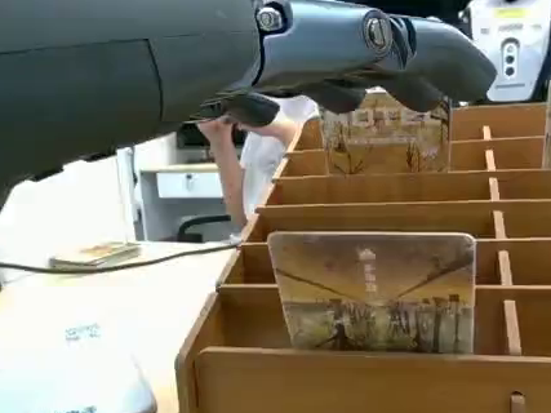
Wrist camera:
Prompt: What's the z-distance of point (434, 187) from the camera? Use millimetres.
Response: Close to 244 mm.

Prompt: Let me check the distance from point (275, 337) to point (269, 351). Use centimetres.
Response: Around 2.8 cm, point to point.

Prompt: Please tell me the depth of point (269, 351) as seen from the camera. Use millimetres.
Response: Somewhere near 170 mm.

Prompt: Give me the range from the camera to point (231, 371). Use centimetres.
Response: Looks like 17.2 cm.

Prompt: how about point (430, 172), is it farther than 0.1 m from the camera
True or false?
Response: True.

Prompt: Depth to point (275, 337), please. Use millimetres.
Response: The depth is 198 mm.

